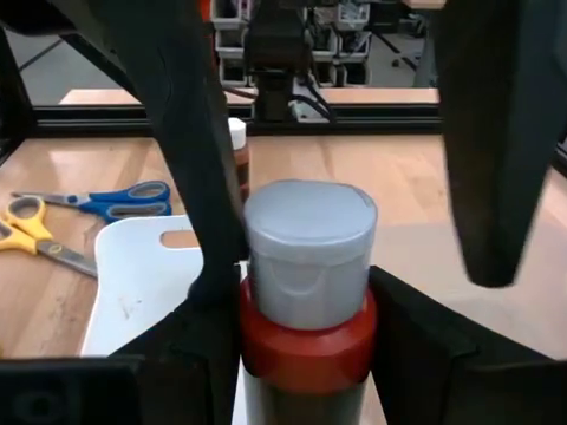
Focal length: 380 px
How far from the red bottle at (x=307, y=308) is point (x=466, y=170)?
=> Close to 4.3 centimeters.
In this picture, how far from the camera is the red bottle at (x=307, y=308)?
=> Estimated at 7.6 centimeters.
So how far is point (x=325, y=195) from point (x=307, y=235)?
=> Somewhere around 1.5 centimeters.
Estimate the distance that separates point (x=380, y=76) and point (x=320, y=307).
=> Straight line: 316.7 centimeters.
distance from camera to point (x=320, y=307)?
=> The camera is 7.6 centimeters from point (x=320, y=307).
